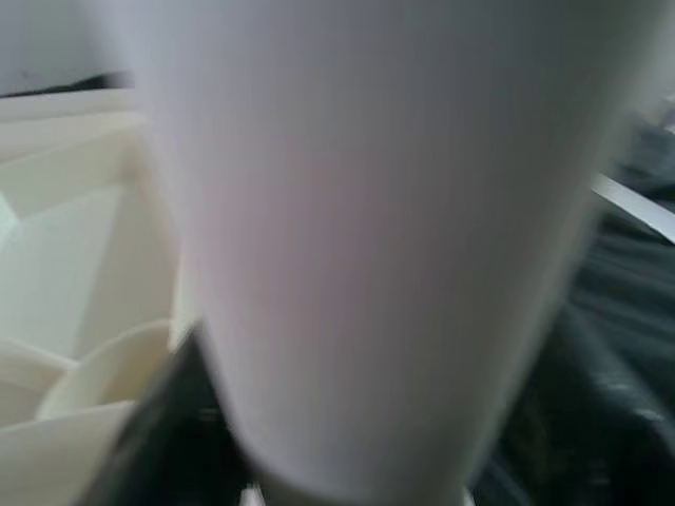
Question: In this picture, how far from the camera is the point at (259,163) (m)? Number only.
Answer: 0.050

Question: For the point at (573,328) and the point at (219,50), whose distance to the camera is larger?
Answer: point at (573,328)

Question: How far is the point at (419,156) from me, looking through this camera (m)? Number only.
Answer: 0.047

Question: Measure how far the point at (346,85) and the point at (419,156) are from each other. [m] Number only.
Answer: 0.011

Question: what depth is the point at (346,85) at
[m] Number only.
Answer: 0.044

